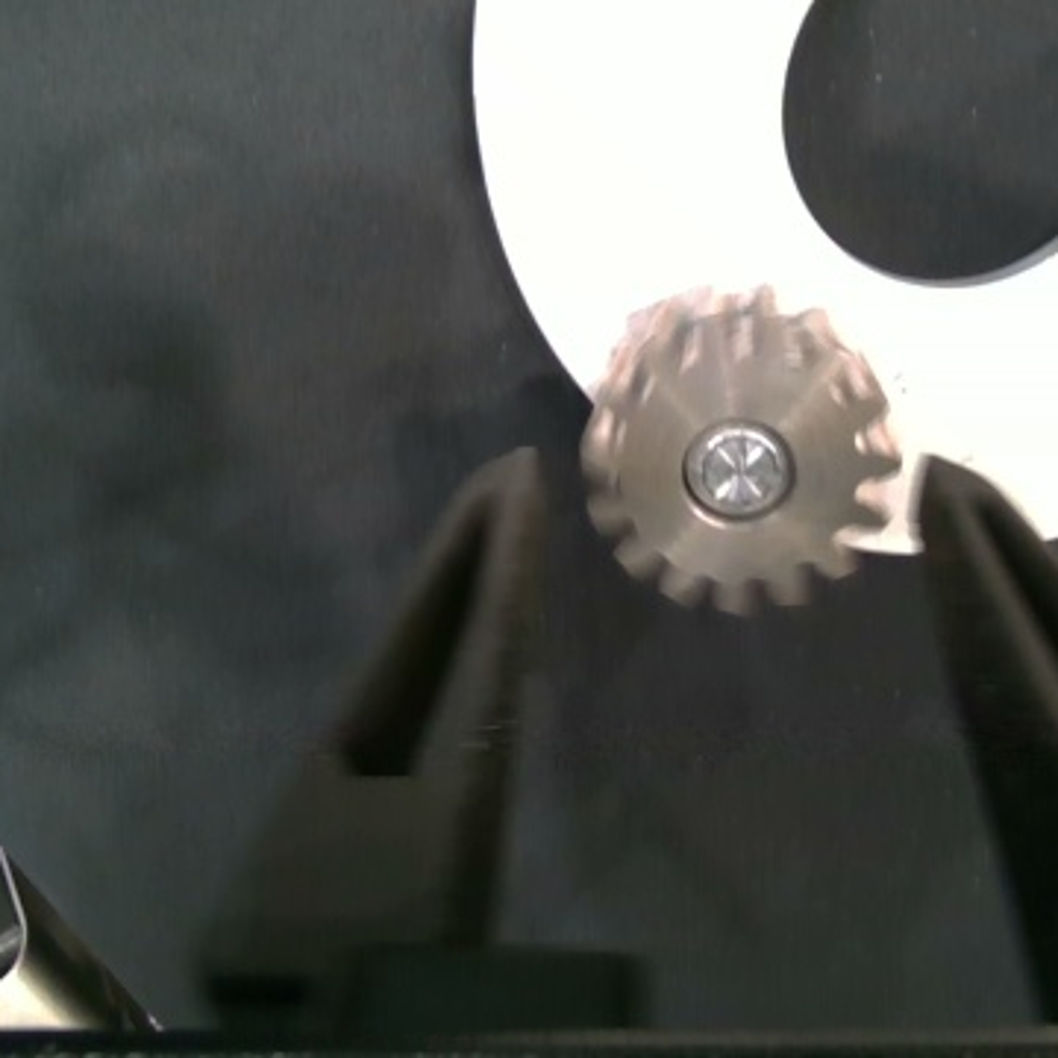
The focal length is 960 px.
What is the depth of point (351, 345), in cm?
16.2
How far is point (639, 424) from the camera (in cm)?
12.0
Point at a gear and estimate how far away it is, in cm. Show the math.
Position in the image: (745, 483)
Endpoints: (677, 597), (804, 312)
Size in pixels = √((804 - 677)² + (597 - 312)²) = 312 px
True size ≈ 4.0 cm
Depth = focal length · true size / size in pixels = 960 · 4.0 / 312 = 12.3 cm
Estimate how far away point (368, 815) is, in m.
0.074
